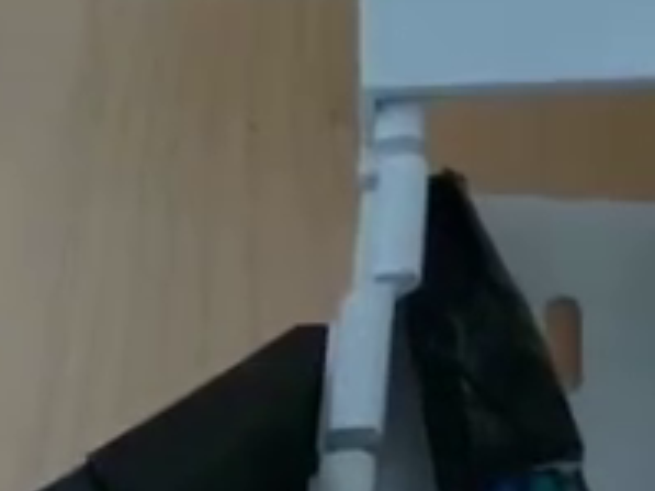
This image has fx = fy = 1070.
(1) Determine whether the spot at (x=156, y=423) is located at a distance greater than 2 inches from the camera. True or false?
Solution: true
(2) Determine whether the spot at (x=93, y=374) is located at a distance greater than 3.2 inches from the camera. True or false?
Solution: true
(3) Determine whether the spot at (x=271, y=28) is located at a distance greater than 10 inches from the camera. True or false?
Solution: false
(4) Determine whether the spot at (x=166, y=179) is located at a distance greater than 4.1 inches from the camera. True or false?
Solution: true
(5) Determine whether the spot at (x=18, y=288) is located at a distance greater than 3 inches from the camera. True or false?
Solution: true
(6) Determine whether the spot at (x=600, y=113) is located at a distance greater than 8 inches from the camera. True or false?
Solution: false
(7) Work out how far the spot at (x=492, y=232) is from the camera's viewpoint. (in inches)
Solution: 5.6
